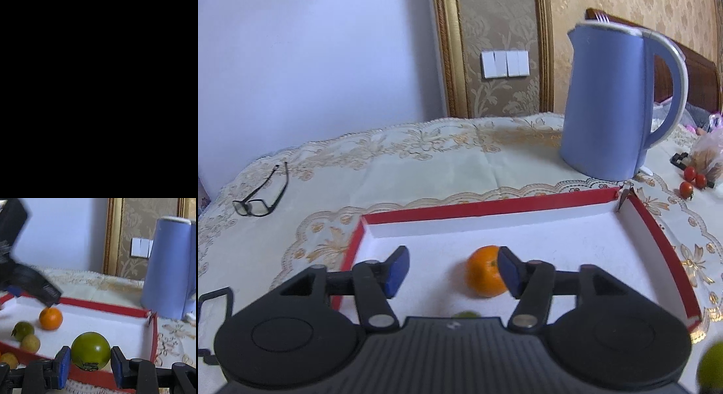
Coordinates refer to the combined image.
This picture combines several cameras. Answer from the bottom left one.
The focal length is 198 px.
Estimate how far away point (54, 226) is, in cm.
99.8
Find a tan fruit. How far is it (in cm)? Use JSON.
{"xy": [30, 343], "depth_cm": 27.7}
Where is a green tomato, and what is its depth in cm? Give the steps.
Position in the image: (91, 349)
Edge pixels: (90, 331), (90, 371)
Size in the image = 371 − 331 = 40 px
Physical size ≈ 2.9 cm
Depth = focal length × physical size / size in the image = 198 × 2.9 / 40 = 14.4 cm
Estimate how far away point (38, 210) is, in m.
0.970
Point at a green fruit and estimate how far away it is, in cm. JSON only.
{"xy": [23, 331], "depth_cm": 29.8}
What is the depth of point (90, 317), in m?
0.406
